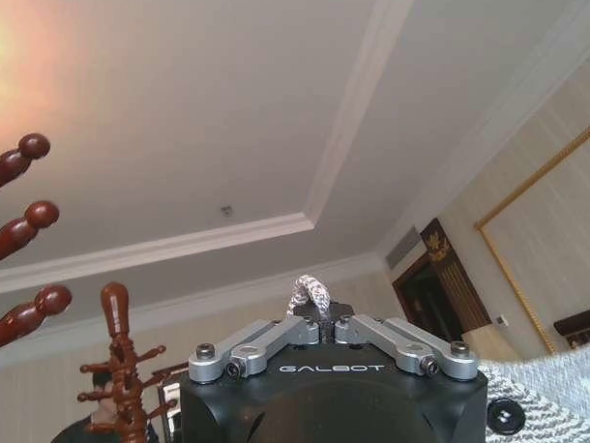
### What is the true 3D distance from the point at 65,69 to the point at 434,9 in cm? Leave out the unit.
156

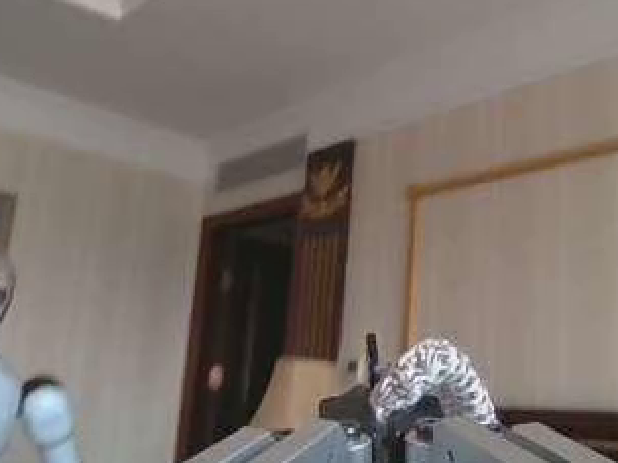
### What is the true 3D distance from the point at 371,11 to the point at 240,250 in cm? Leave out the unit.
174

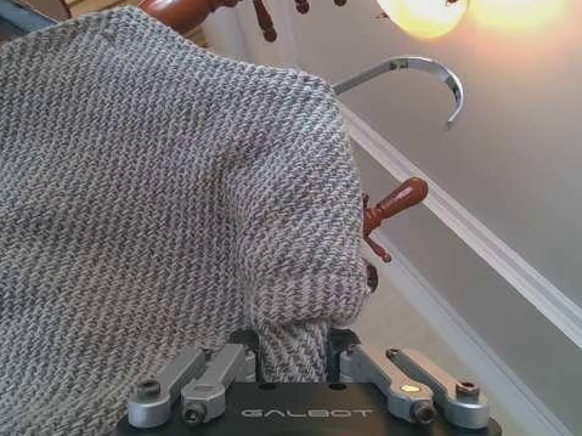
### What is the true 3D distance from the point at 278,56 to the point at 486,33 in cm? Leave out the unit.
244

